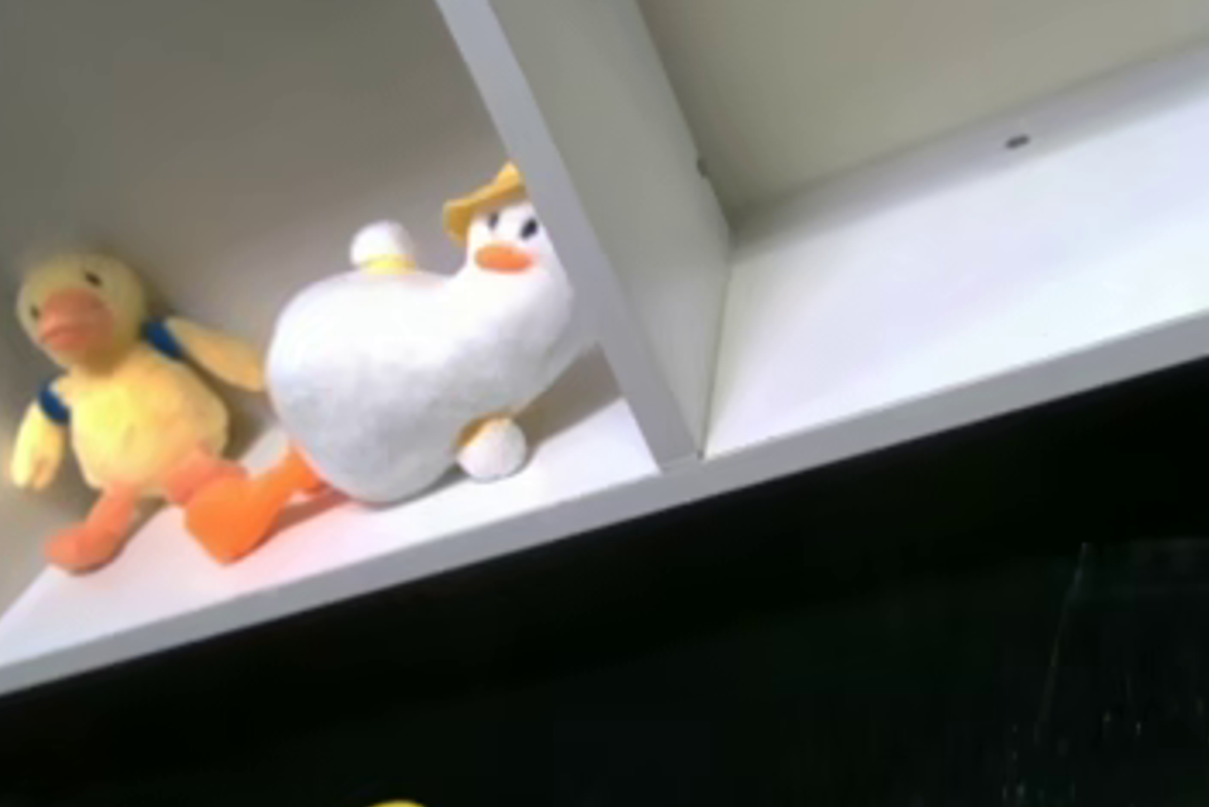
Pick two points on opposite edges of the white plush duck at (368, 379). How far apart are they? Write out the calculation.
Physical size ≈ 7.4 cm
Edge pixels: (324, 281), (418, 491)
Apparent size = sqrt((418 - 324)^2 + (491 - 281)^2) = 230 px
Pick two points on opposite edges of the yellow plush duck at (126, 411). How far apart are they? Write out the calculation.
Physical size ≈ 8.3 cm
Edge pixels: (31, 408), (227, 416)
Apparent size = sqrt((227 - 31)^2 + (416 - 408)^2) = 196 px
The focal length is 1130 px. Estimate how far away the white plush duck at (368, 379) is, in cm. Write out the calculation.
Distance from the camera = focal length * physical size / apparent size = 1130 * 7.4 / 230 = 36.4 cm
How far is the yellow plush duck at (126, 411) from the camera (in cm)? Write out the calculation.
Distance from the camera = focal length * physical size / apparent size = 1130 * 8.3 / 196 = 47.9 cm
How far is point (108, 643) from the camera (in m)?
0.40
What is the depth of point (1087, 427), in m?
0.39
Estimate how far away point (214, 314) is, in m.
0.50
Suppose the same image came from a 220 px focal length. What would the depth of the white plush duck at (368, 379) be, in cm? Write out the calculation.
Distance from the camera = focal length * physical size / apparent size = 220 * 7.4 / 230 = 7.1 cm
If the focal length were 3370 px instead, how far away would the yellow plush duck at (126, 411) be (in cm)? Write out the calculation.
Distance from the camera = focal length * physical size / apparent size = 3370 * 8.3 / 196 = 142.7 cm
